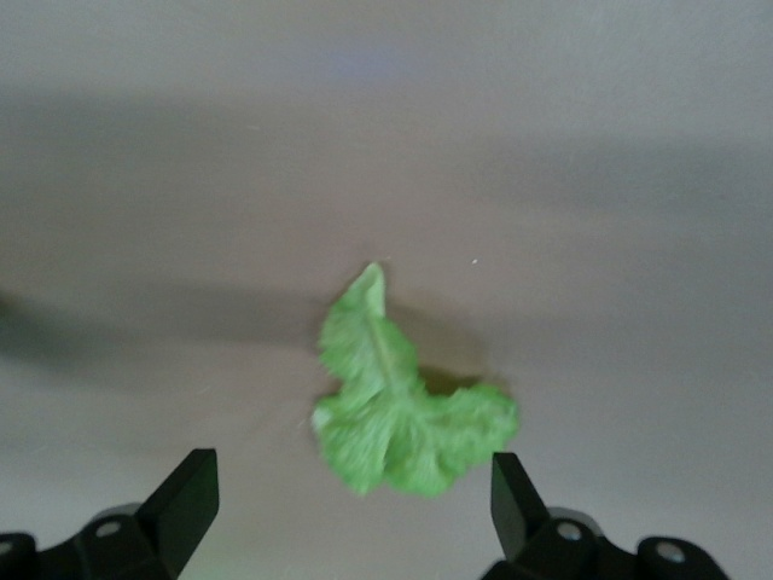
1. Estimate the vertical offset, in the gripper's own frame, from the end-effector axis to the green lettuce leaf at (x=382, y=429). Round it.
Move the gripper 0.04 meters down.
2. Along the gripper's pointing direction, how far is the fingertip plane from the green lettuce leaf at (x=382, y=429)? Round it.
Looks like 0.12 meters.
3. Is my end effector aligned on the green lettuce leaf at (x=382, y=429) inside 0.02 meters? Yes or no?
no
